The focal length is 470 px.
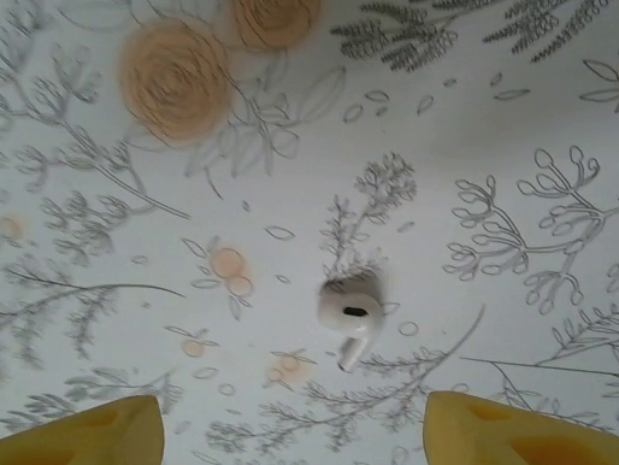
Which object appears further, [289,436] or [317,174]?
[289,436]

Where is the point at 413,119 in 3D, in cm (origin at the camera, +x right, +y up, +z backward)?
(3.1, 3.4, -14.4)

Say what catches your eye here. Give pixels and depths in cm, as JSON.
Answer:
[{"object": "floral table", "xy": [81, 249], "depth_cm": 18.2}]

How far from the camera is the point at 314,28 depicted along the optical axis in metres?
0.140

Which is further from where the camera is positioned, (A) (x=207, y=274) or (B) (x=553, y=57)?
(A) (x=207, y=274)

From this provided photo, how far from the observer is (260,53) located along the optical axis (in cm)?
14.5

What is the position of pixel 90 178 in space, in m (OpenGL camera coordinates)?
(-0.081, 0.020, -0.170)

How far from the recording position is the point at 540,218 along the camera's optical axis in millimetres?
147

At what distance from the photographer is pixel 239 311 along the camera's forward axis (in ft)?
0.584

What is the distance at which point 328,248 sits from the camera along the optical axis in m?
0.163

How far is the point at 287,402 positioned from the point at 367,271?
0.068 m

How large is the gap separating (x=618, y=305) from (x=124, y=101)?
0.175m

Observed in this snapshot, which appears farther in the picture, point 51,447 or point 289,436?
point 289,436

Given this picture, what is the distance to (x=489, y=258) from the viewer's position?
0.154m

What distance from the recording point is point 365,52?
140mm

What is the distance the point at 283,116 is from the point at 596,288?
0.370ft

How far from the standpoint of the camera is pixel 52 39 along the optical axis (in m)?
0.155

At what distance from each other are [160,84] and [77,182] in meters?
0.051
